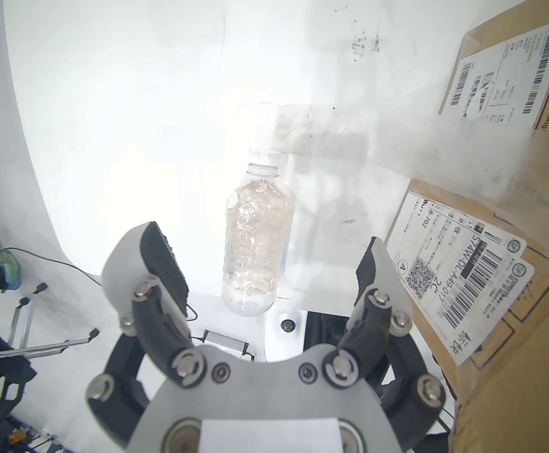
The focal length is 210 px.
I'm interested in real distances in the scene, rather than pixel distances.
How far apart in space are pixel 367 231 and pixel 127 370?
243 millimetres

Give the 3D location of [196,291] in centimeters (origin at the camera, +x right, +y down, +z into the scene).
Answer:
(-10.8, 9.8, 31.3)

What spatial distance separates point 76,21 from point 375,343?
362 mm

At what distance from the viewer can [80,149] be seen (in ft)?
0.789

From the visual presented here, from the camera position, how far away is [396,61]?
17.0 centimetres

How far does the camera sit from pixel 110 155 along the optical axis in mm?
239

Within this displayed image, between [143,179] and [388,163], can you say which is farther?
[143,179]

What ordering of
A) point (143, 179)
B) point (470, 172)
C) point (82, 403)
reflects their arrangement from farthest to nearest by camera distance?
point (82, 403) > point (143, 179) > point (470, 172)

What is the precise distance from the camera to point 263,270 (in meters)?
0.217

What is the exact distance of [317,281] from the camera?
0.909ft

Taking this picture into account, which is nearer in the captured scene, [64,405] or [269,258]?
[269,258]

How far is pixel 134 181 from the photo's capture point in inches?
9.83

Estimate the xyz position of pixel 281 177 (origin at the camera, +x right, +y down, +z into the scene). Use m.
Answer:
(0.016, -0.055, 0.225)

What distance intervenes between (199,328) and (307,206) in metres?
1.277

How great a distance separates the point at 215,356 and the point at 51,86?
1.128ft

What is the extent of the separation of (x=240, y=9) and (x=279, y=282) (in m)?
0.296

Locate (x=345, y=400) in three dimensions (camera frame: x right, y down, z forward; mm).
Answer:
(23, 50, 57)

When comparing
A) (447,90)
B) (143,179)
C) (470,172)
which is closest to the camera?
(470,172)

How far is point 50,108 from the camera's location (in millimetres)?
222

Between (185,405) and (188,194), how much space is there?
22.4 cm

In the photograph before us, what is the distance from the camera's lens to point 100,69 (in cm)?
19.9

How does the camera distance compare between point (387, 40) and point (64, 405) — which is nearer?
point (387, 40)

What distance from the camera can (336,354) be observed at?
61mm
